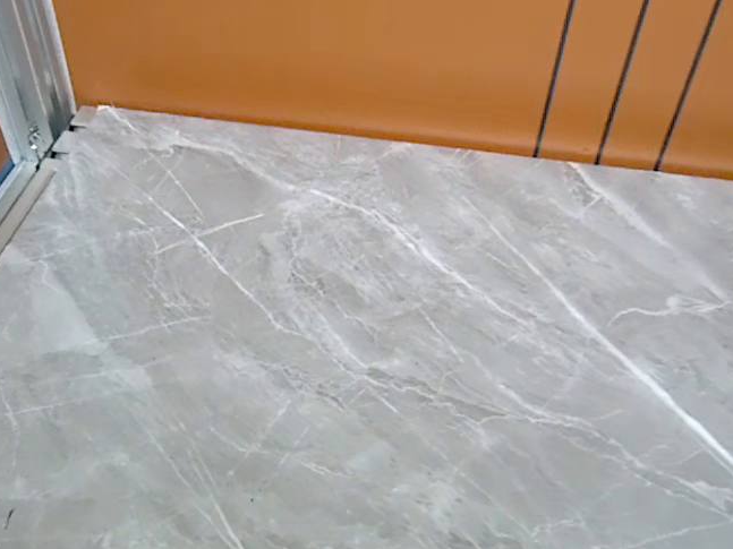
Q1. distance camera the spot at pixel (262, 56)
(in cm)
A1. 49.9 cm

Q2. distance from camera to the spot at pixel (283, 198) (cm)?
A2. 44.5 cm

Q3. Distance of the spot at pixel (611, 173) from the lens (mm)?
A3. 473 mm

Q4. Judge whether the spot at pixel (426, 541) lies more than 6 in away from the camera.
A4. Yes

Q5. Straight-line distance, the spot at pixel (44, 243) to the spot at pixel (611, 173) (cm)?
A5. 32.8 cm

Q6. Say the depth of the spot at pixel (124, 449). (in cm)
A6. 32.1 cm

